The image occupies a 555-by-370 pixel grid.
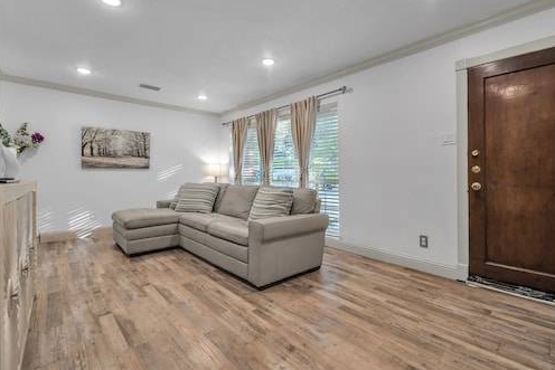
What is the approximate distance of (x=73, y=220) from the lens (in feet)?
14.0

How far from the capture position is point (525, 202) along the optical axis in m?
2.21

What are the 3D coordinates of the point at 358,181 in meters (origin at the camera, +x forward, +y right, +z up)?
(3.35, 1.04, 0.05)

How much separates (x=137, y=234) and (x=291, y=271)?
200 centimetres

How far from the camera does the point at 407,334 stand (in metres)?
1.72

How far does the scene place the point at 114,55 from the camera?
306cm

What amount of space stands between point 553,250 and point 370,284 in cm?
145

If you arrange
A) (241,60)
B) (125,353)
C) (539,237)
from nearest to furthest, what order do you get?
(125,353) < (539,237) < (241,60)

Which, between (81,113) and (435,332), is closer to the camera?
(435,332)

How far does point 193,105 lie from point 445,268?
4926 mm

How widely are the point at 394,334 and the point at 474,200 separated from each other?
1.54 meters

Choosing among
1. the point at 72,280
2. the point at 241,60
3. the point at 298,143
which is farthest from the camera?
the point at 298,143

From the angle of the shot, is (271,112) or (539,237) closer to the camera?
(539,237)

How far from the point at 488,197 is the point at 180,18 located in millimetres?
3235

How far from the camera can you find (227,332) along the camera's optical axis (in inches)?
69.2

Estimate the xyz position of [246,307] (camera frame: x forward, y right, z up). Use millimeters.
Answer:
(2071, -231, -929)

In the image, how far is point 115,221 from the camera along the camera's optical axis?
3.66 meters

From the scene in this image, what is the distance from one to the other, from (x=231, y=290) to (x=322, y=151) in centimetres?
229

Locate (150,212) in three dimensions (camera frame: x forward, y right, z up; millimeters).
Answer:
(3663, -1725, -366)

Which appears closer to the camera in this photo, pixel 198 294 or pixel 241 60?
pixel 198 294

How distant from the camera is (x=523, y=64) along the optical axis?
7.03ft

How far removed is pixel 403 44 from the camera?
2.75 m

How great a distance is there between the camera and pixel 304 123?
3.89m
